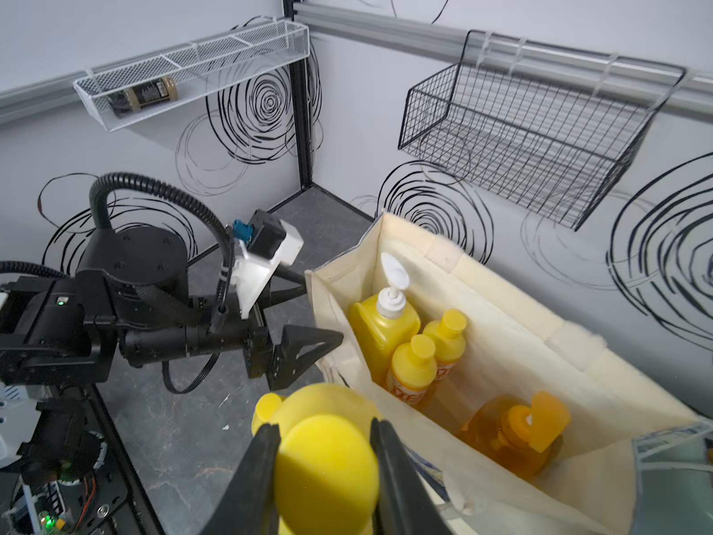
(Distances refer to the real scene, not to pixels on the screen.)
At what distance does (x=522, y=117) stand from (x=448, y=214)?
247 mm

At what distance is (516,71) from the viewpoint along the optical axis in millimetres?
472

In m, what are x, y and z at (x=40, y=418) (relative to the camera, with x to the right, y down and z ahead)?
(-0.410, 0.183, 0.342)

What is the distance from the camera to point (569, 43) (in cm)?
44.7

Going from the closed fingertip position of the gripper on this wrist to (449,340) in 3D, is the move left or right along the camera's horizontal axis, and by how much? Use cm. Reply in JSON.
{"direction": "right", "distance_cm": 12.3}

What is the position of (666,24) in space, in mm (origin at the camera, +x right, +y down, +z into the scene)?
(356, -263, 391)

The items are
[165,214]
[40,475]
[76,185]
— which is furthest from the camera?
[165,214]

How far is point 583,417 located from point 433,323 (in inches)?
6.56

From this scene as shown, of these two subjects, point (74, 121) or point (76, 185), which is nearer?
point (74, 121)

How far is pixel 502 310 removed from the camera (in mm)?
371

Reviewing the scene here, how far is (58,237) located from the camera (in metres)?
0.521

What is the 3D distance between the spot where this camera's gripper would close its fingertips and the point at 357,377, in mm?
240

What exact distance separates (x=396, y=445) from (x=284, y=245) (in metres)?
0.208

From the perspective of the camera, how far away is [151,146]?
0.578 meters

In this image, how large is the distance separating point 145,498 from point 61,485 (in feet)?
0.415

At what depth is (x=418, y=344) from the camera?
352 millimetres

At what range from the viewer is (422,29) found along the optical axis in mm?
526

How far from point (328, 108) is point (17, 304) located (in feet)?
2.509

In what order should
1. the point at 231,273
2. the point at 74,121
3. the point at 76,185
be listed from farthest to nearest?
the point at 76,185, the point at 74,121, the point at 231,273

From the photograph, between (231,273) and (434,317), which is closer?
(231,273)

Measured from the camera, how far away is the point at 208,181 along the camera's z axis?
0.718 metres

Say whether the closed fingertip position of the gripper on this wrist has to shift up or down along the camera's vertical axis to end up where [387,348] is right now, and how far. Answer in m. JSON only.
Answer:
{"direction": "down", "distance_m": 0.046}

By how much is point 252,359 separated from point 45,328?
16.2cm

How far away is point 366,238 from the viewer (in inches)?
15.56

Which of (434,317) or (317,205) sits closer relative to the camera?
(434,317)

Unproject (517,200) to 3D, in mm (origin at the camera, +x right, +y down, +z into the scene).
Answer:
(308, -121, 625)

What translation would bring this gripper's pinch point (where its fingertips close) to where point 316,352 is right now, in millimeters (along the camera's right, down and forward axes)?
(-33, 33, 218)
